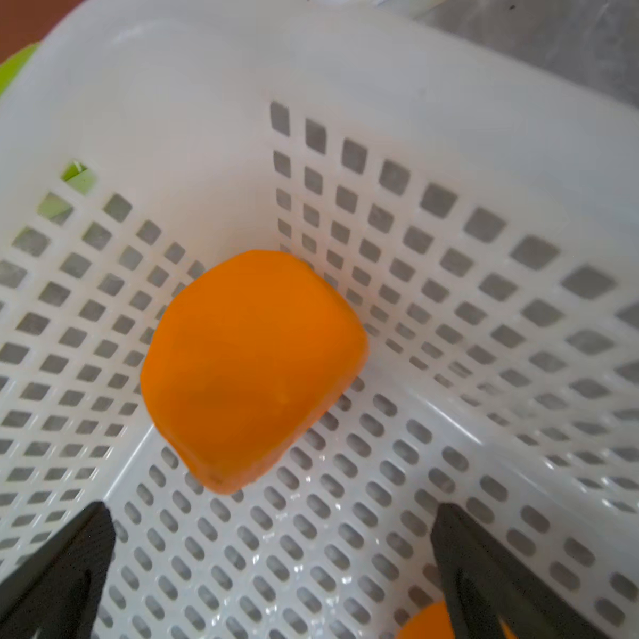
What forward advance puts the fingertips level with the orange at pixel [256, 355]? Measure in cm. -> 1.9 cm
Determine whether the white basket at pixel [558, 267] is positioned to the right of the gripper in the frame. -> yes
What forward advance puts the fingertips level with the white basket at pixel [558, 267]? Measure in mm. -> 11 mm
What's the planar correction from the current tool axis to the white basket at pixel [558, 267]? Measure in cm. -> right 6.1 cm, up 6.3 cm
